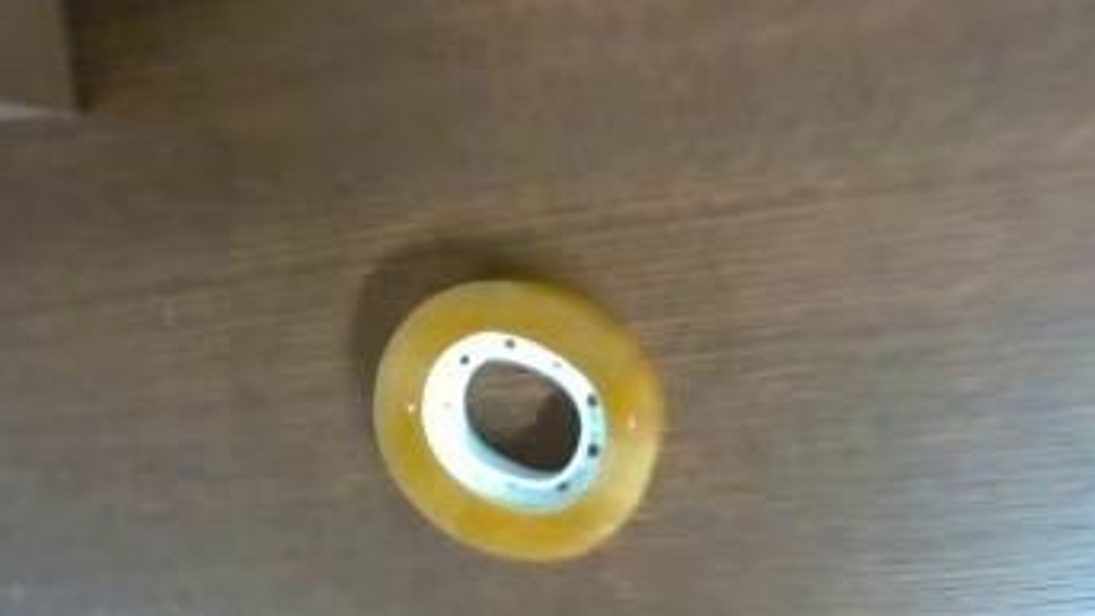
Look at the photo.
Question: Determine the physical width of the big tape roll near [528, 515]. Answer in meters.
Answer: 0.058 meters.

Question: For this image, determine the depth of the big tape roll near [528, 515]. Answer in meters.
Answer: 0.210 meters.

